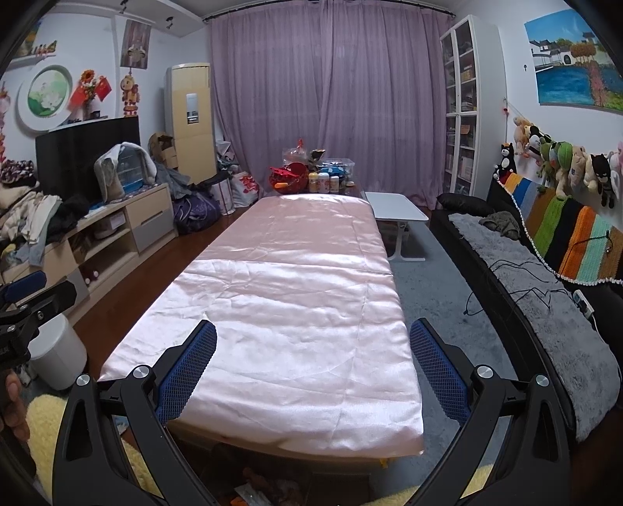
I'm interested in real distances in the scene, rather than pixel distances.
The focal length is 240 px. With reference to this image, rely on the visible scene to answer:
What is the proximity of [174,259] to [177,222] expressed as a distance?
42.5 centimetres

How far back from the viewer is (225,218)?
86.10 inches

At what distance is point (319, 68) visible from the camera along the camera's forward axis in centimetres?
187.5

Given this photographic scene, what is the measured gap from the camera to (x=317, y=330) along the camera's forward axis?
0.396 m

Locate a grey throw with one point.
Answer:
[545,311]

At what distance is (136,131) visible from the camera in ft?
4.838

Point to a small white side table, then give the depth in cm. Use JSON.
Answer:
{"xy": [397, 208], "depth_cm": 141.0}

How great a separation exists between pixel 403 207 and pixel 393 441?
1.413m

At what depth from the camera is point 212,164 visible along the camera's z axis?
2.184m

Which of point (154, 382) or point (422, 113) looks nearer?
point (154, 382)

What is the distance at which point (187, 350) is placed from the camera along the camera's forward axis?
0.083 metres

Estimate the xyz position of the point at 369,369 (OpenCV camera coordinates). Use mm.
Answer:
(86, 166, 317)

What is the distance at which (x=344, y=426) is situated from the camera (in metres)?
0.238

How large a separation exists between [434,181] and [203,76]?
2.629 metres

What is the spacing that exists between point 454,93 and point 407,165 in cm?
95.6

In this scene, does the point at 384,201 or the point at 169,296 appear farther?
the point at 384,201

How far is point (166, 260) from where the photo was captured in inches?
58.20

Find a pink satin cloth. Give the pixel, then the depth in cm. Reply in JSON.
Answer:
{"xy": [287, 295], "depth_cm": 48.5}

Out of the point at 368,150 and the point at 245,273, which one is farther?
the point at 368,150

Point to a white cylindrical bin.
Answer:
(58, 350)

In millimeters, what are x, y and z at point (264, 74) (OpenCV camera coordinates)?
(-490, -1911, 1961)
